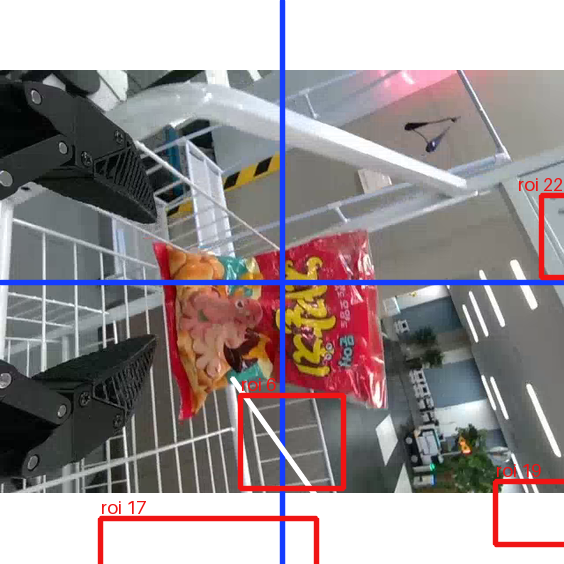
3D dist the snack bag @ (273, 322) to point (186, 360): 9 cm
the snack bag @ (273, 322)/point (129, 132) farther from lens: The snack bag @ (273, 322)
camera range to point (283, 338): 31 cm
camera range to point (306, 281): 33 cm
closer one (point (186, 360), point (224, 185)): Point (186, 360)
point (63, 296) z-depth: 129 cm
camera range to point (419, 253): 143 cm
